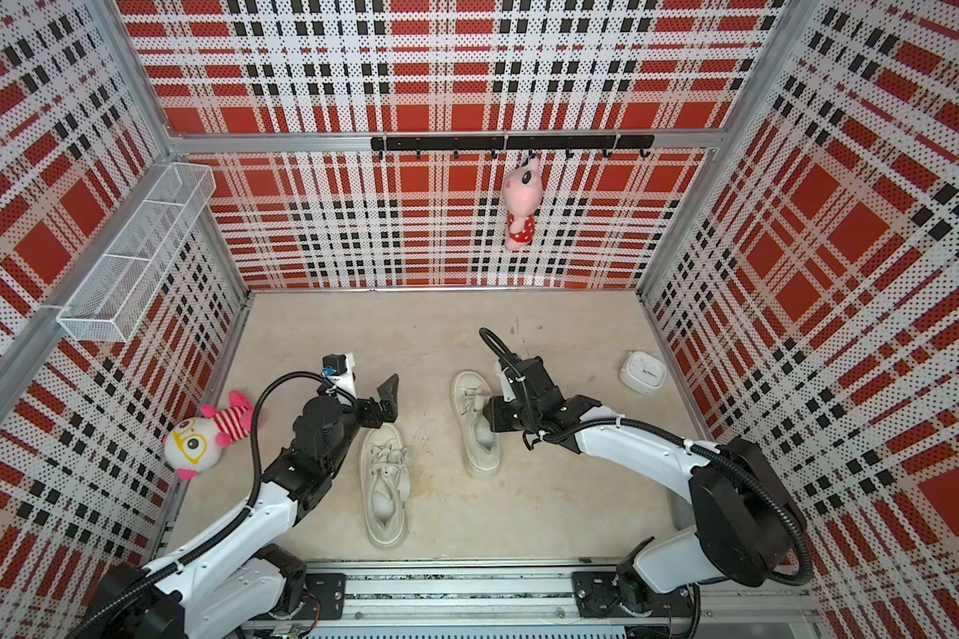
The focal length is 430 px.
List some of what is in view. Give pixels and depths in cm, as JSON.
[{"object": "pink hanging plush toy", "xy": [522, 191], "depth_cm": 92.7}, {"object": "white wire mesh basket", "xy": [108, 306], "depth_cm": 69.6}]
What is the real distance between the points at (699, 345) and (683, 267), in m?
0.208
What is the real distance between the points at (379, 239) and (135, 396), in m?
0.670
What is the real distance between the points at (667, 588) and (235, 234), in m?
1.176
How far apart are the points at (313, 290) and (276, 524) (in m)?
0.830
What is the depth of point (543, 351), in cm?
110.6
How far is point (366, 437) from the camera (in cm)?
90.5
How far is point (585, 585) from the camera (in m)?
0.754
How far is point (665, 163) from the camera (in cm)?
98.2
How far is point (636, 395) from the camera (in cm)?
101.4
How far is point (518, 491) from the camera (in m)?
0.874
